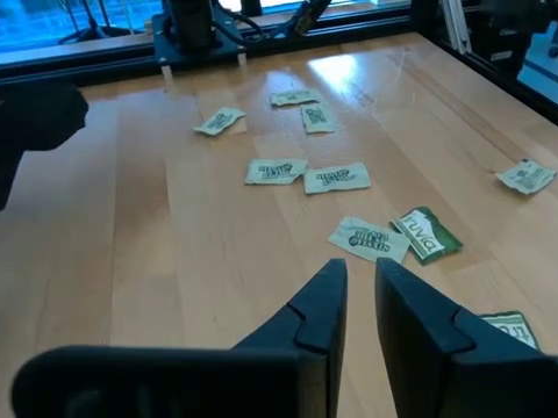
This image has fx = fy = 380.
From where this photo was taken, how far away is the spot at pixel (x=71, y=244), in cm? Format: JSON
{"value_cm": 32.7}
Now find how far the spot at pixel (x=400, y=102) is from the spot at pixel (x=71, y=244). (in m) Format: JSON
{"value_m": 0.381}
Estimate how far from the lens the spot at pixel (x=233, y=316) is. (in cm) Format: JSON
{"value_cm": 26.4}
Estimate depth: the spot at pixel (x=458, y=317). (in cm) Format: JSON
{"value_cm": 6.7}
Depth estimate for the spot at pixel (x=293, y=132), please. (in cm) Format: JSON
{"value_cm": 42.3}
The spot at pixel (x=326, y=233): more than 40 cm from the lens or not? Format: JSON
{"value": false}
